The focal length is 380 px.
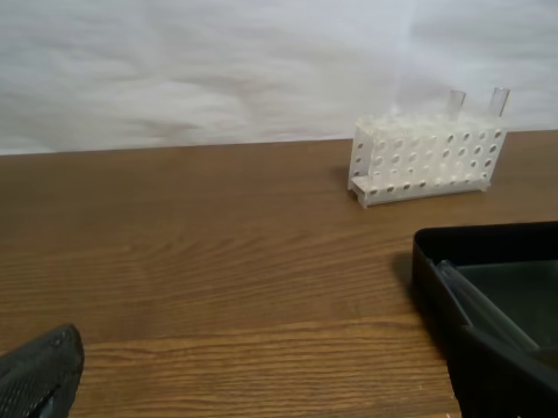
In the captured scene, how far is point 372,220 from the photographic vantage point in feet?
1.443

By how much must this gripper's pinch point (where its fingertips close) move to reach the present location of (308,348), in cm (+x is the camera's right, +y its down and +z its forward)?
(2.6, 7.1, 19.2)

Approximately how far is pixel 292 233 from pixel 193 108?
0.296m

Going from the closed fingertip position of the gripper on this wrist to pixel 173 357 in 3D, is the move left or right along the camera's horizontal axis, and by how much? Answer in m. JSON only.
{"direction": "left", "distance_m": 0.076}

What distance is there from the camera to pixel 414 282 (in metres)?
0.345

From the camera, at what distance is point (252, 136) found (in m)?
0.626

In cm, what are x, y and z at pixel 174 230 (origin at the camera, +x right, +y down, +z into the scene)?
(-11.7, 2.4, 41.8)

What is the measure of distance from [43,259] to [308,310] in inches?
10.71

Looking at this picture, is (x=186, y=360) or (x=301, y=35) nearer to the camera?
(x=186, y=360)

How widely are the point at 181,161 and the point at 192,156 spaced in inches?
0.91

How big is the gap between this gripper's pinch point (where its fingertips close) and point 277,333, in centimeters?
21.3

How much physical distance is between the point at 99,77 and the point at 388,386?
547 millimetres

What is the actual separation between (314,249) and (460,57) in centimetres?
42.7

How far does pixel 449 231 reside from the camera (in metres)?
0.350

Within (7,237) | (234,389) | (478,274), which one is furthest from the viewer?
(7,237)

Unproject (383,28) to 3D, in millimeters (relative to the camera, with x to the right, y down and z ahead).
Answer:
(153, -267, 560)

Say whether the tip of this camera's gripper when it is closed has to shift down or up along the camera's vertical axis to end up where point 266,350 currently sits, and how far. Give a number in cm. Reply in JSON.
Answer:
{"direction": "down", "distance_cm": 7.2}

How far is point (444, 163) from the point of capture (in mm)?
464

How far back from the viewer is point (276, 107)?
0.605 metres

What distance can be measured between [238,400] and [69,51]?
1.712ft

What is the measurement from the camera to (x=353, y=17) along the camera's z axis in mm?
547

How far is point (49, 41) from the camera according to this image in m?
0.512

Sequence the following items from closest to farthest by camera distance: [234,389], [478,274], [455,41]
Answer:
[234,389] < [478,274] < [455,41]

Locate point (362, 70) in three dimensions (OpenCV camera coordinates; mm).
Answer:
(129, -216, 590)

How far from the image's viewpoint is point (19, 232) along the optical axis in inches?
16.13

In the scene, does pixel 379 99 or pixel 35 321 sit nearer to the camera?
pixel 35 321

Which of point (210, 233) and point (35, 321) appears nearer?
point (35, 321)
